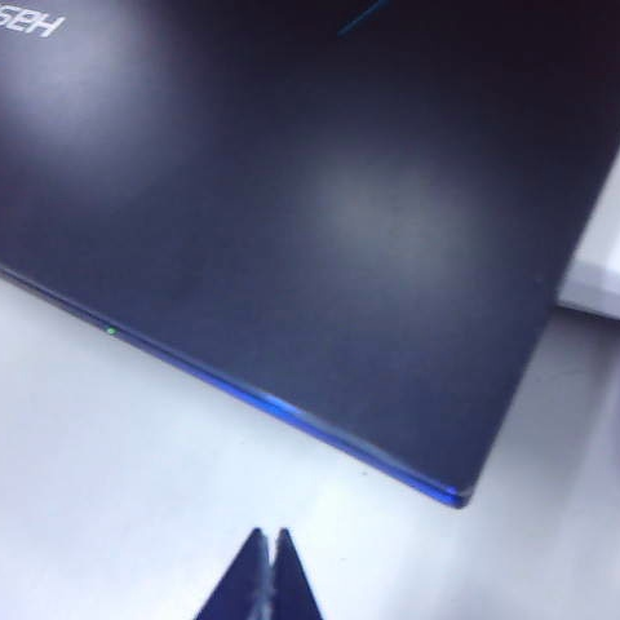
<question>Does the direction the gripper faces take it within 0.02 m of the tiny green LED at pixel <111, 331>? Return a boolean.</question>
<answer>False</answer>
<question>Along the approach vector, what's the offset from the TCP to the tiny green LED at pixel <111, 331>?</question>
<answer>Roughly 3.8 cm.</answer>
